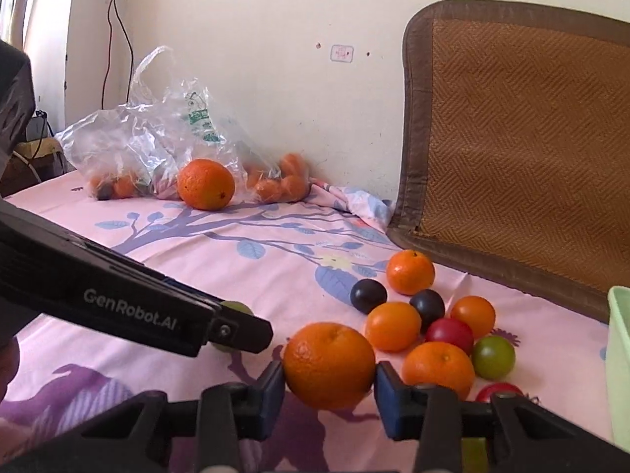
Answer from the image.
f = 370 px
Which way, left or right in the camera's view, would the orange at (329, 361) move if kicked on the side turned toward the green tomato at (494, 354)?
left
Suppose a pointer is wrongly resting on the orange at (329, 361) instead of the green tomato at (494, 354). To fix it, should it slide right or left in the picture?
right
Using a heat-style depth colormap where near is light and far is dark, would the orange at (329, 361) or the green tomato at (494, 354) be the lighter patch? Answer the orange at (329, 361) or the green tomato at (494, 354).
the orange
